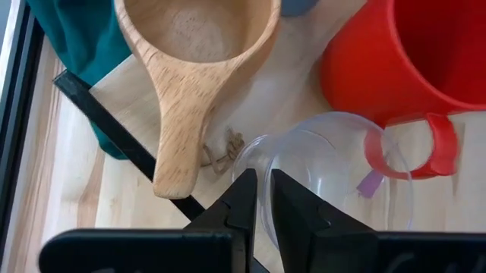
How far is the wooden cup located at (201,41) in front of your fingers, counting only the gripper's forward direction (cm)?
About 9.6cm.
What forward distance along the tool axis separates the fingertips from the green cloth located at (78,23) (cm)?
About 23.0cm.
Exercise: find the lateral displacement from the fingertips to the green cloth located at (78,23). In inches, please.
Left by 8.4in.
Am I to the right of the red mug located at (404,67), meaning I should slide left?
No.
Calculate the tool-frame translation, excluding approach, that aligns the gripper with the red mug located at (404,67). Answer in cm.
Right by 6.2cm; up by 4.8cm.
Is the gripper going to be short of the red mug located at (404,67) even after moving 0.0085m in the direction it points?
Yes.
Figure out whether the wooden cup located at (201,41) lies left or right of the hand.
Left.
